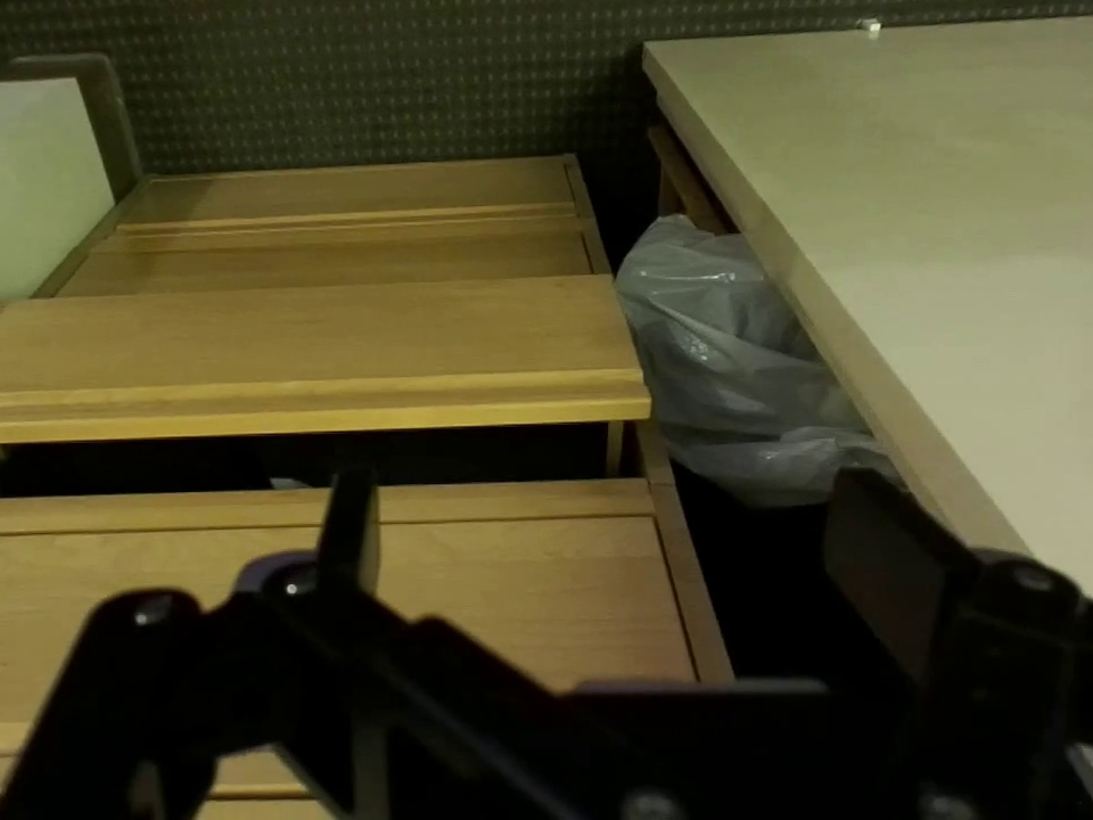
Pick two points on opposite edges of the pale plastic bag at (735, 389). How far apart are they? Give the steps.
Physical size ≈ 29.3 cm
Edge pixels: (639, 242), (810, 502)
Size in the image = sqrt((810 - 639)^2 + (502 - 242)^2) = 311 px
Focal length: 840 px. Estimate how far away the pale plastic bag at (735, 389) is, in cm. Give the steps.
Depth = focal length * physical size / size in the image = 840 * 29.3 / 311 = 79.1 cm
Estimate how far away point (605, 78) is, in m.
1.15
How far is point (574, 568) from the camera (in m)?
0.56
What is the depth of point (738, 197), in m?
0.73
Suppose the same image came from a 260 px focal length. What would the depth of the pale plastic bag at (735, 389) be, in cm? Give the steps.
Depth = focal length * physical size / size in the image = 260 * 29.3 / 311 = 24.5 cm
